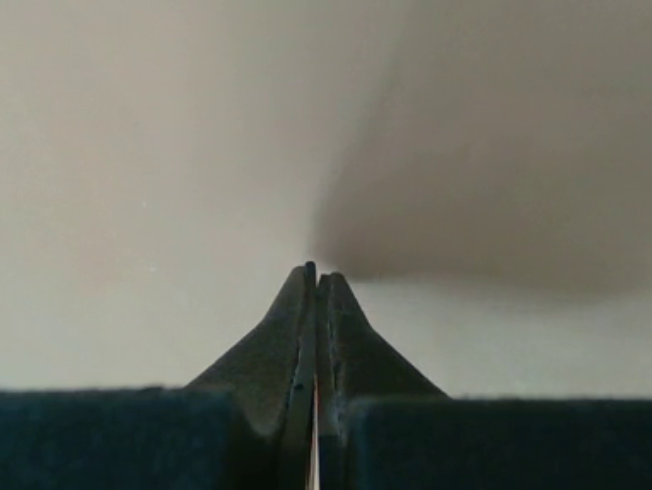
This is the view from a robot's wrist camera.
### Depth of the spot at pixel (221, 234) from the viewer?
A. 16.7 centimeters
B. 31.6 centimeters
A. 16.7 centimeters

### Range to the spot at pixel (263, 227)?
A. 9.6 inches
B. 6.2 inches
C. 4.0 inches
B. 6.2 inches

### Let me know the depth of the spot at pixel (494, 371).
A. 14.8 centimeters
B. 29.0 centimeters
A. 14.8 centimeters

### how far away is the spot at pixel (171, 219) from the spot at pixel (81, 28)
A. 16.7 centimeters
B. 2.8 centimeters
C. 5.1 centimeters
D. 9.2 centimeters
C. 5.1 centimeters

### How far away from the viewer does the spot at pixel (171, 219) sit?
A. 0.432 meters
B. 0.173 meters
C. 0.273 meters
B. 0.173 meters

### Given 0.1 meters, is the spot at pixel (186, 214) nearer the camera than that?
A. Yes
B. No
B. No

